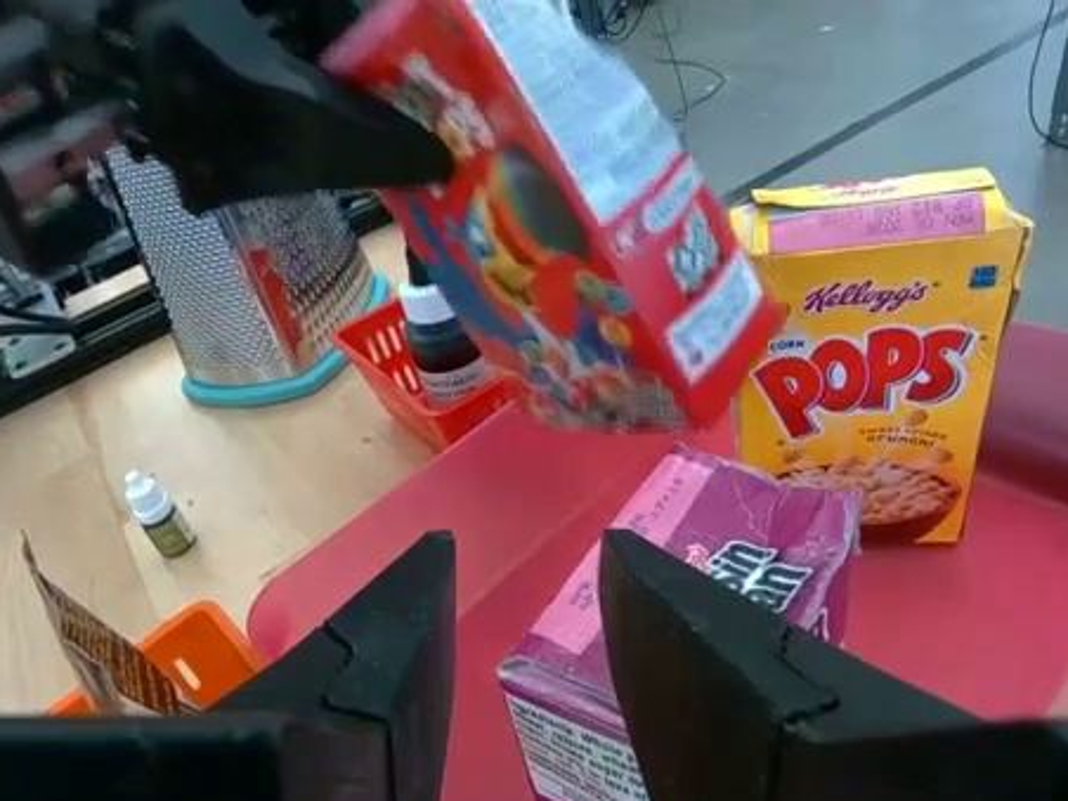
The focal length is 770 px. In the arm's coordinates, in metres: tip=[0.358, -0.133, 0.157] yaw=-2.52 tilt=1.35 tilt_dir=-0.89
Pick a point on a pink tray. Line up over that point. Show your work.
Pink tray: at (979, 610)
Spot straight below the gripper: (574, 720)
Gap right in the picture ≈ 0.131 m
Gap up in the picture ≈ 0.098 m
Picture right, in the arm's axes = (cos(yaw), sin(yaw)) = (cos(-2.52), sin(-2.52)) = (-0.813, -0.582)
Picture up, in the arm's axes = (-sin(yaw), cos(yaw)) = (0.582, -0.813)
Move = gap right × picture right + gap up × picture up = 0.131 × (-0.813, -0.582) + 0.098 × (0.582, -0.813) = (-0.049, -0.156) m
New position = tip + move = (0.358, -0.133) + (-0.049, -0.156) = (0.309, -0.289) m
Length of the move = √((-0.049)² + (-0.156)²) = 0.164 m
Already lined up (within 0.02 m)? 0.164 ≥ 0.02, so no
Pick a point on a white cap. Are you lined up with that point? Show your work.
White cap: at (150, 499)
Spot straight below the gripper: (574, 720)
Gap right in the picture ≈ -0.189 m
Gap up in the picture ≈ 0.202 m
Picture right, in the arm's axes = (cos(yaw), sin(yaw)) = (cos(-2.52), sin(-2.52)) = (-0.813, -0.582)
Picture up, in the arm's axes = (-sin(yaw), cos(yaw)) = (0.582, -0.813)
Move = gap right × picture right + gap up × picture up = -0.189 × (-0.813, -0.582) + 0.202 × (0.582, -0.813) = (0.271, -0.054) m
New position = tip + move = (0.358, -0.133) + (0.271, -0.054) = (0.629, -0.187) m
Length of the move = √(0.271² + (-0.054)²) = 0.276 m
Lined up (within 0.02 m)? 0.276 ≥ 0.02, so no
